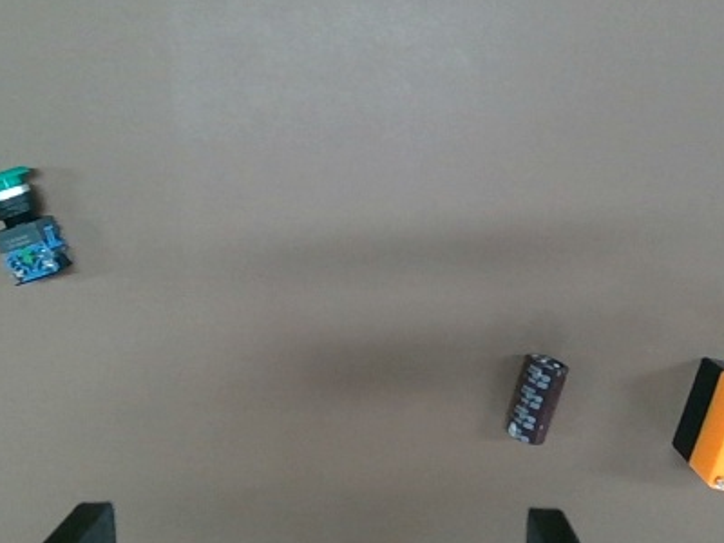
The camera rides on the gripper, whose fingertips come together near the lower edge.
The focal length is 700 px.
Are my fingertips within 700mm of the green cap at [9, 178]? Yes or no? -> Yes.
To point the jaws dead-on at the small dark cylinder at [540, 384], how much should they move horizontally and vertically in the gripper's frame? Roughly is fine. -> Right by 13cm, then down by 6cm.
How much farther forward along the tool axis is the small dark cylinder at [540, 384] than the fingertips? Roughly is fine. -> About 34cm.
